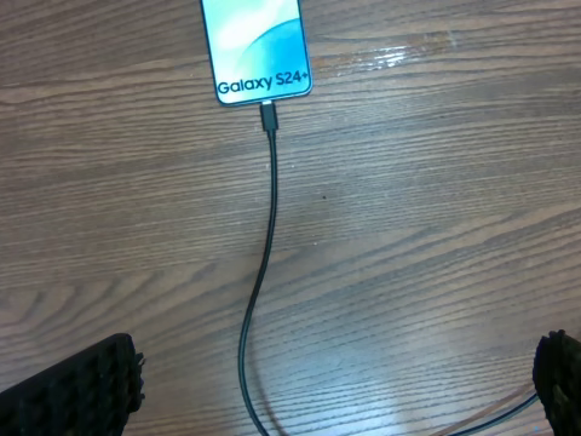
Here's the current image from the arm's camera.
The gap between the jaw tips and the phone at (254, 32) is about 10.8 in.
